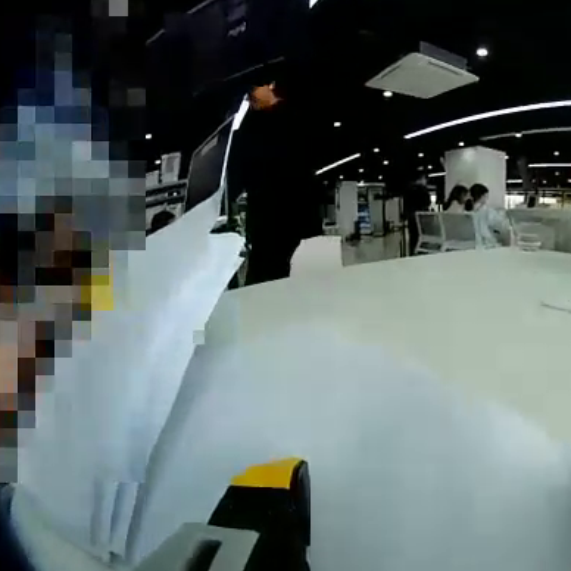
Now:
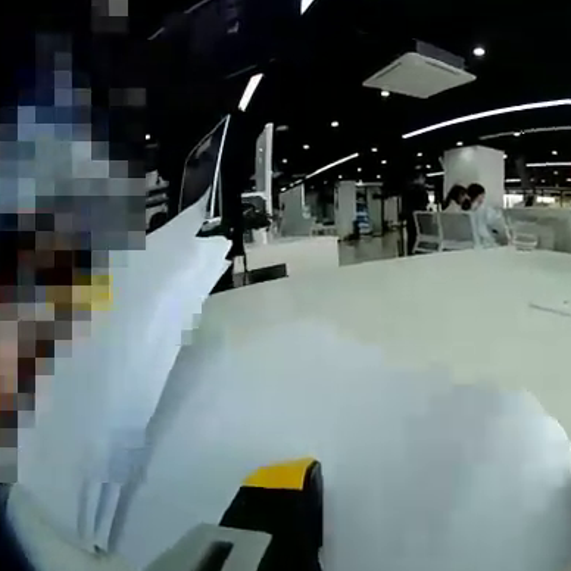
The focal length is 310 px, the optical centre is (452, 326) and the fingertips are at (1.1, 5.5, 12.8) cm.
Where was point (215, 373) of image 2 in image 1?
[220, 373]
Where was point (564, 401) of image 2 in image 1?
out of view
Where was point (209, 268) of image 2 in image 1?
[222, 265]
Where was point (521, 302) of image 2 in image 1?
[527, 302]
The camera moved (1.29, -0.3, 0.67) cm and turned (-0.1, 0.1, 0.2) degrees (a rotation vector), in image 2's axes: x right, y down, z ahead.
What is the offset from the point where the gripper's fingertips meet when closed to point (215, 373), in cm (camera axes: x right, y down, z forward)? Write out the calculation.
Same point in image 1: (220, 373)
Lens distortion: too large to triangulate
Depth: about 19.2 cm
Right of the camera: about -18.9 cm
Down from the camera: about 3.7 cm
Offset = (right, down, depth) - fingertips = (-18.9, 3.7, 19.2) - (1.1, 5.5, 12.8) = (-20.0, -1.8, 6.4) cm
Is that point where the fingertips would close? no
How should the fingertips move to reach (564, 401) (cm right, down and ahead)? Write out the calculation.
Same point in image 1: out of view, so can't triangulate
Depth: about 17.2 cm
Right of the camera: about 6.6 cm
Down from the camera: about 4.4 cm
Offset = (right, down, depth) - fingertips = (6.6, 4.4, 17.2) - (1.1, 5.5, 12.8) = (5.5, -1.1, 4.4) cm
Is that point where the fingertips would close? no
